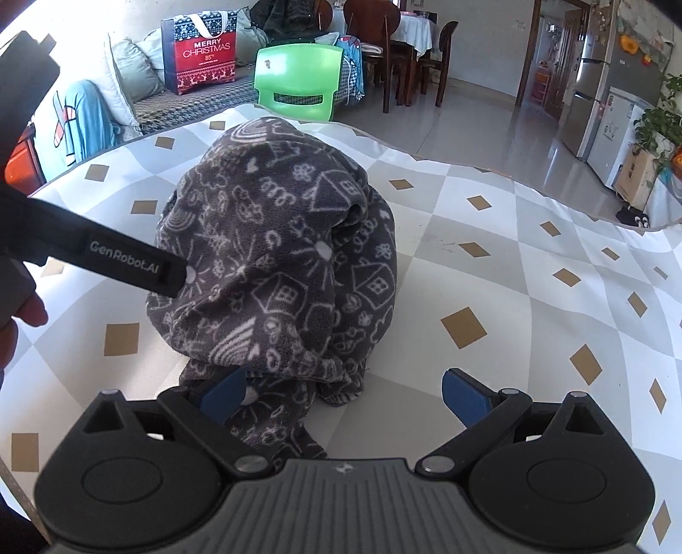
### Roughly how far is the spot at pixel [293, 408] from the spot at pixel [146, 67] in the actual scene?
129.8 cm

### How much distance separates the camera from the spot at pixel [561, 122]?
236.8 cm

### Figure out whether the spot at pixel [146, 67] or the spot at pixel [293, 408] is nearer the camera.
The spot at pixel [293, 408]

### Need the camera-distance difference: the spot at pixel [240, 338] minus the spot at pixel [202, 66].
-56.0 cm

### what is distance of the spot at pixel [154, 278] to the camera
11.8 cm

